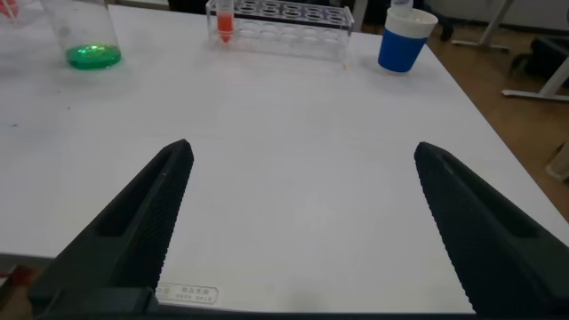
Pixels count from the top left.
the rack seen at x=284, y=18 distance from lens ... 48.9 centimeters
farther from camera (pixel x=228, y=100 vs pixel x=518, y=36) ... pixel x=518, y=36
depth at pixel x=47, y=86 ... 38.3 centimeters
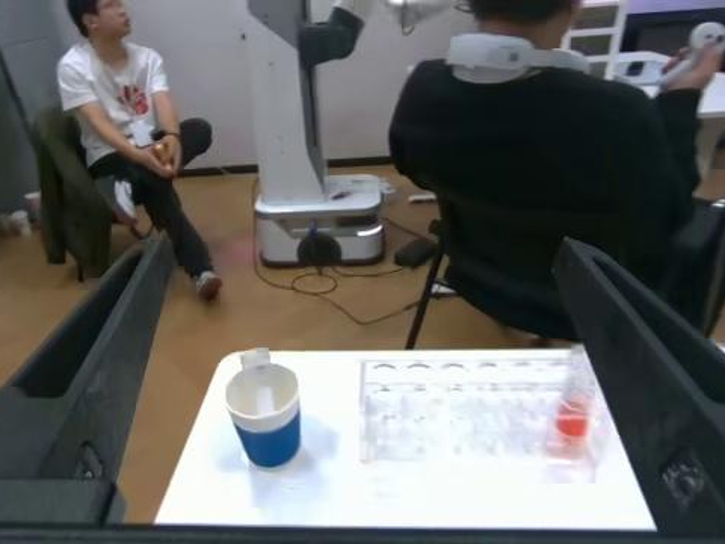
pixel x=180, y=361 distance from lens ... 173.0 centimeters
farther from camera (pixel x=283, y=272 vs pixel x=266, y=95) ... pixel x=283, y=272
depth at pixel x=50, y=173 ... 196.4 centimeters
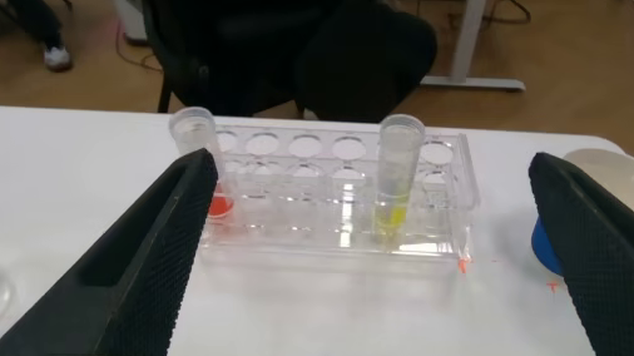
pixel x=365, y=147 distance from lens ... 35.9 centimeters
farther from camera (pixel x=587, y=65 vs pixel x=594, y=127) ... pixel x=587, y=65
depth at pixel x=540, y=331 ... 29.5 centimeters
